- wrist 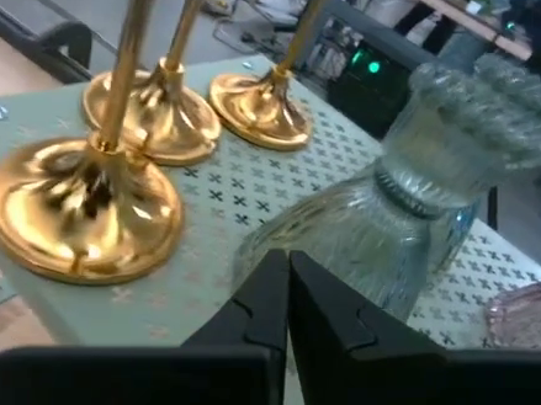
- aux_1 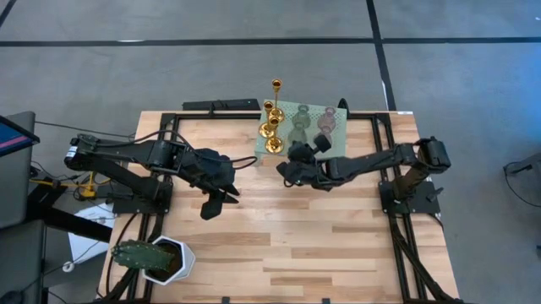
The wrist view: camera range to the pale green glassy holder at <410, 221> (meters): 0.164
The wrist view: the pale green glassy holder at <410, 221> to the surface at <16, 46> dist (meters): 0.473
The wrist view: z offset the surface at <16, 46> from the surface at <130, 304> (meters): 0.311
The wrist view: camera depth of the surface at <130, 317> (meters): 0.120
